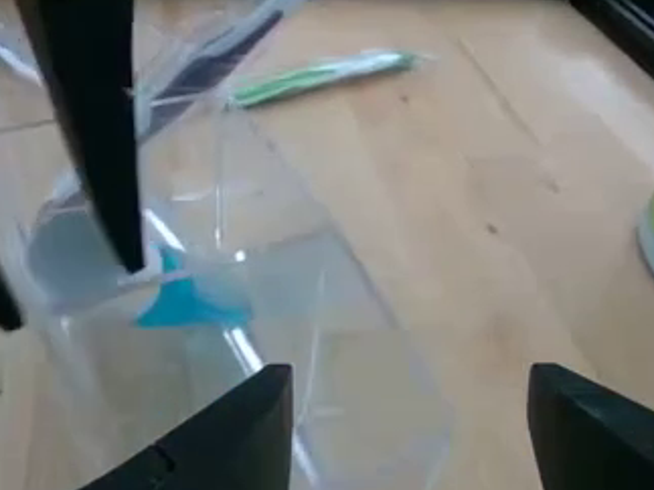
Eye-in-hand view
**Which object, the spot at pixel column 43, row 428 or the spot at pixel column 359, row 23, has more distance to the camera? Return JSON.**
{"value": "spot at pixel column 359, row 23"}

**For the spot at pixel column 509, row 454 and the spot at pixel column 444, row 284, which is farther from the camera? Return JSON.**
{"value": "spot at pixel column 444, row 284"}

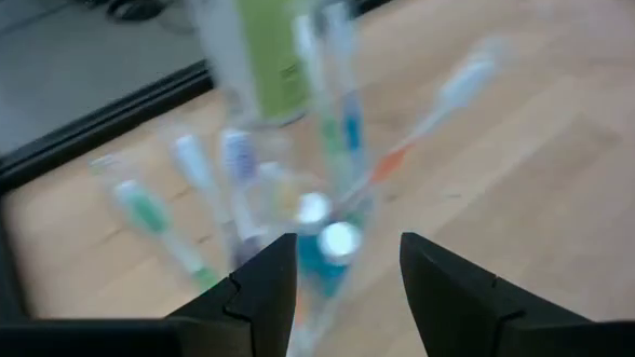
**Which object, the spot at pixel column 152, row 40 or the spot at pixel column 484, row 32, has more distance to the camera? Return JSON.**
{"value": "spot at pixel column 152, row 40"}

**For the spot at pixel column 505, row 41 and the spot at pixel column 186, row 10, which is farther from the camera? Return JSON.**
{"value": "spot at pixel column 186, row 10"}

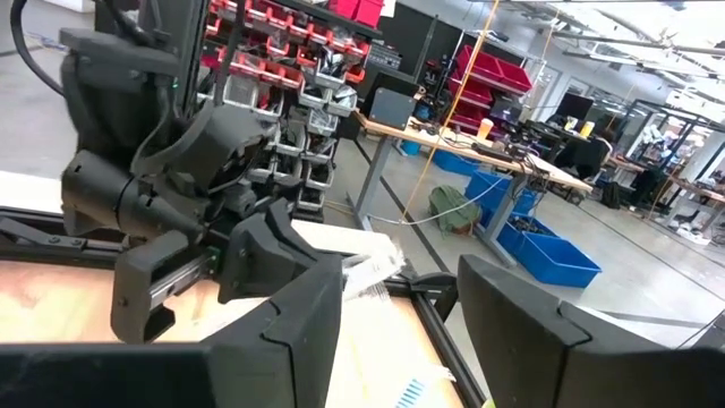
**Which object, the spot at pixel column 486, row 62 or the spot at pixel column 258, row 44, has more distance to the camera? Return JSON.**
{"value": "spot at pixel column 486, row 62"}

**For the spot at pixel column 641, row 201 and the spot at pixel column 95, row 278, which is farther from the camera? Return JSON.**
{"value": "spot at pixel column 641, row 201"}

